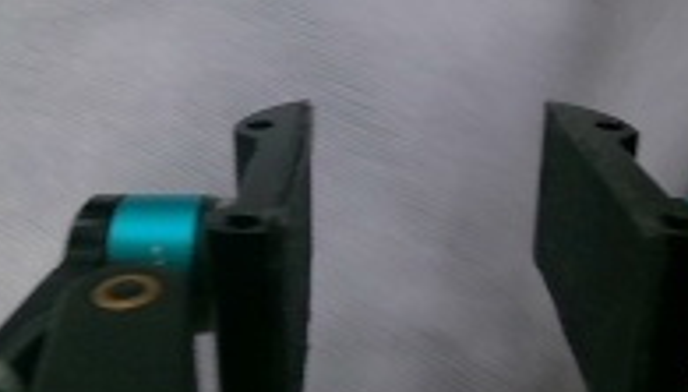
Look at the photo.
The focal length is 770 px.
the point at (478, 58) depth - 15.7 cm.
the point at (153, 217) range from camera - 8.3 cm.
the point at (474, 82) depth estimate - 15.5 cm.
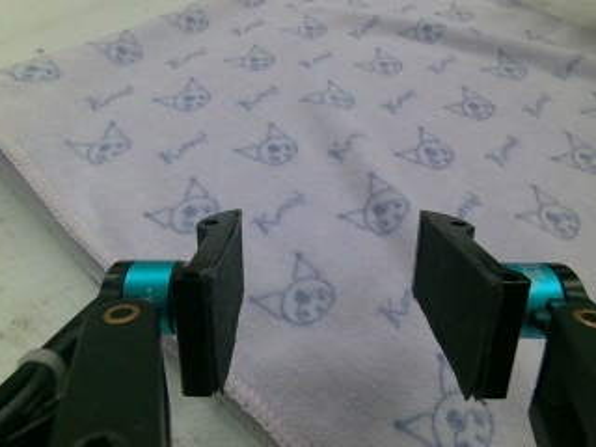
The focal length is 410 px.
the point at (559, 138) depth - 22.9 cm.
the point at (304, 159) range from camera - 20.4 cm.
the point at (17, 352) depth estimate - 13.4 cm.
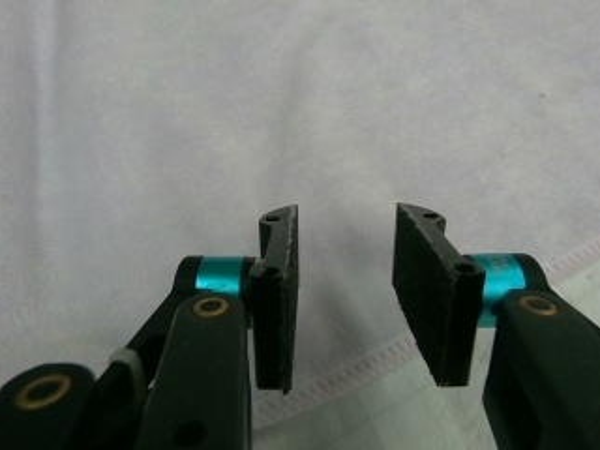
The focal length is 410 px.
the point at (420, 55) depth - 22.2 cm.
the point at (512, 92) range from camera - 20.7 cm.
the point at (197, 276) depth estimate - 8.3 cm.
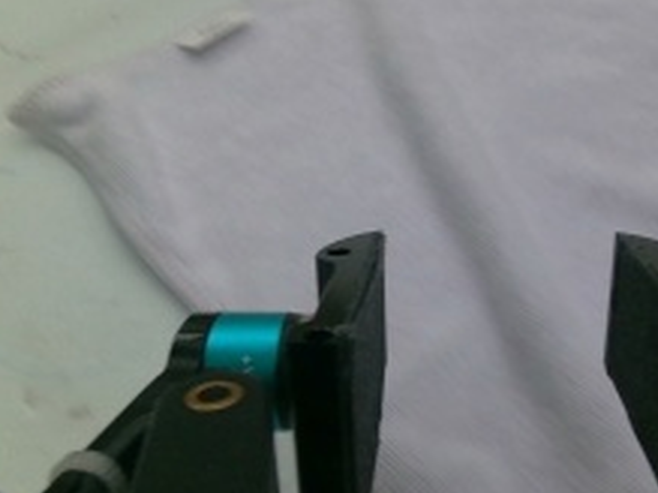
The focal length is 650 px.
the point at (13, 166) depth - 23.7 cm.
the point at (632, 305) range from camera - 9.1 cm.
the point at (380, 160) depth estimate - 22.0 cm.
